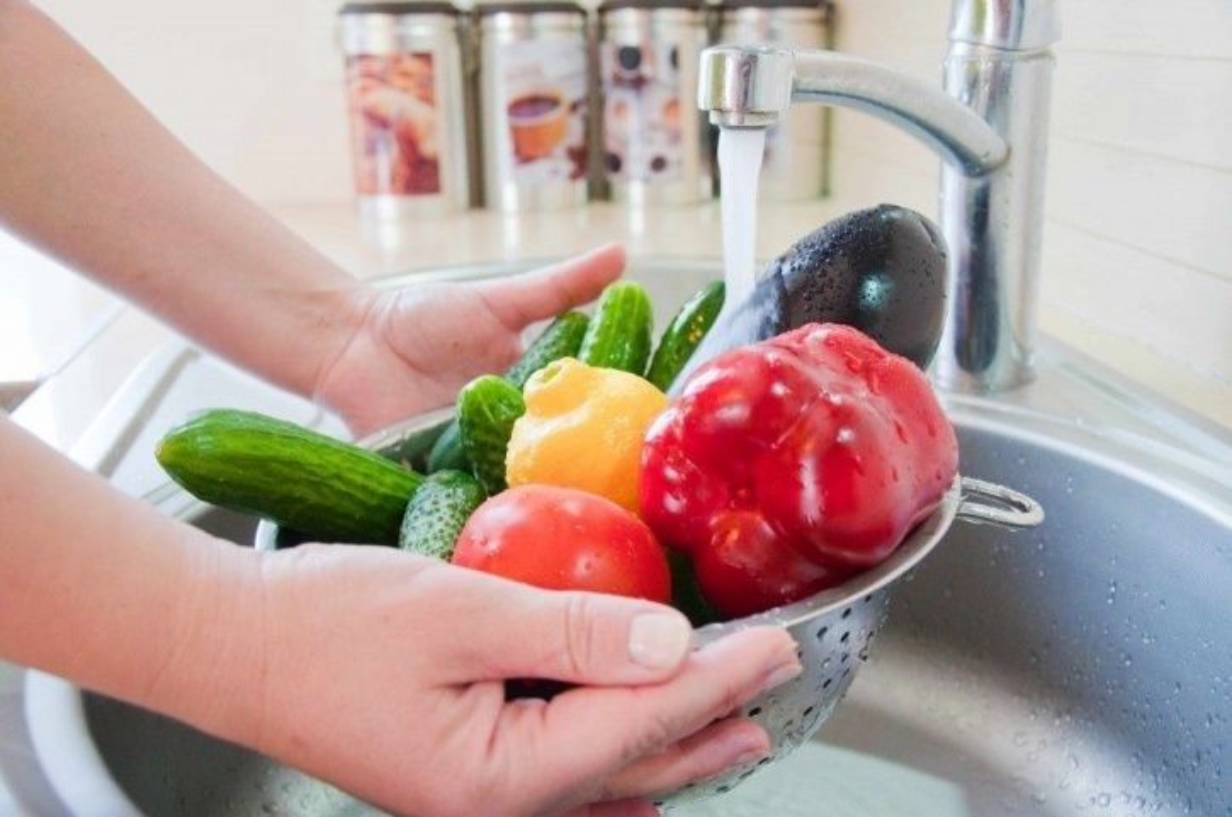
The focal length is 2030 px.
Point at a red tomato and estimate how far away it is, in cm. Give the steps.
Pixel: (565, 544)
Opposite edges: (466, 524), (666, 563)
Apparent span = sqrt((666 - 466)^2 + (563 - 524)^2) = 204 px
Physical span: about 7.0 cm
Depth = focal length * physical span / apparent span = 2030 * 7.0 / 204 = 69.7 cm
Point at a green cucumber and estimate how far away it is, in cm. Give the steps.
Pixel: (288, 474)
Opposite edges: (162, 440), (403, 508)
Apparent span = sqrt((403 - 162)^2 + (508 - 440)^2) = 250 px
Physical span: about 9.7 cm
Depth = focal length * physical span / apparent span = 2030 * 9.7 / 250 = 78.8 cm
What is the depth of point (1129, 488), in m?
0.89
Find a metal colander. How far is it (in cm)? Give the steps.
Pixel: (813, 622)
Opposite edges: (262, 534), (1037, 520)
Apparent span = sqrt((1037 - 262)^2 + (534 - 520)^2) = 775 px
Physical span: about 26.7 cm
Depth = focal length * physical span / apparent span = 2030 * 26.7 / 775 = 69.9 cm
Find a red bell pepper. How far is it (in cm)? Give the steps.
Pixel: (794, 466)
Opposite edges: (658, 534), (933, 394)
Apparent span = sqrt((933 - 658)^2 + (534 - 394)^2) = 309 px
Physical span: about 10.6 cm
Depth = focal length * physical span / apparent span = 2030 * 10.6 / 309 = 69.6 cm
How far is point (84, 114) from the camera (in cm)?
96.0
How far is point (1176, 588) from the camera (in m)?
0.86
